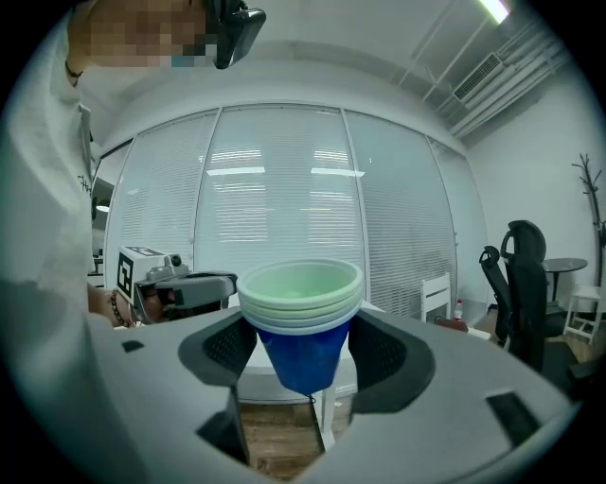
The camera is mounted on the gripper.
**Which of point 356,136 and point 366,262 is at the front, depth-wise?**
point 366,262

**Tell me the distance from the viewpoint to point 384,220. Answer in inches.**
37

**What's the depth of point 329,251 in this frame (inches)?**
34

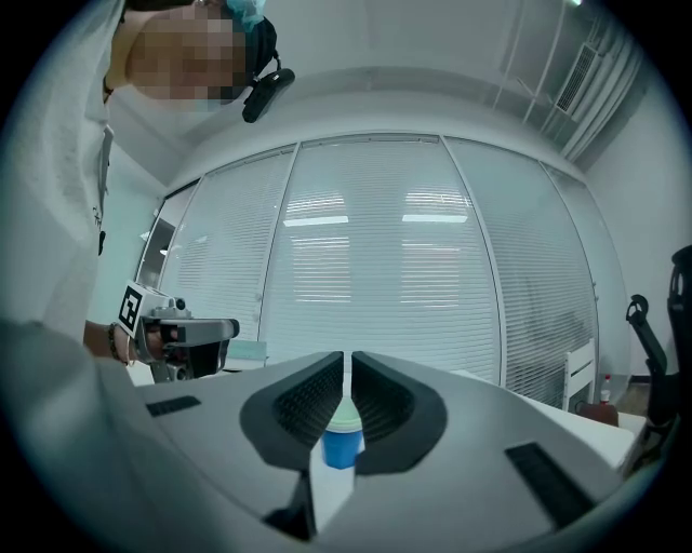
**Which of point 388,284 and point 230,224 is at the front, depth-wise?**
point 388,284

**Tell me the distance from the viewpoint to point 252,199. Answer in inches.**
37

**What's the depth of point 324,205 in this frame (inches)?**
33

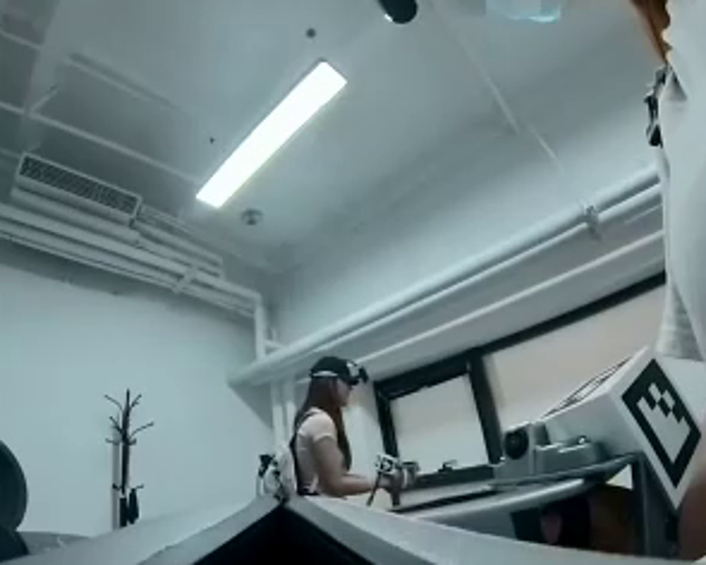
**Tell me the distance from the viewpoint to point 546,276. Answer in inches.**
92

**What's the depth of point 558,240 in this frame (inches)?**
77

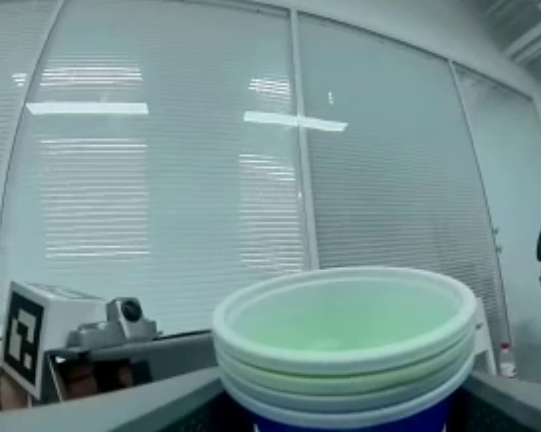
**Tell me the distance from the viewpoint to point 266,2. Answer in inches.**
53

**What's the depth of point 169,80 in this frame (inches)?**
46

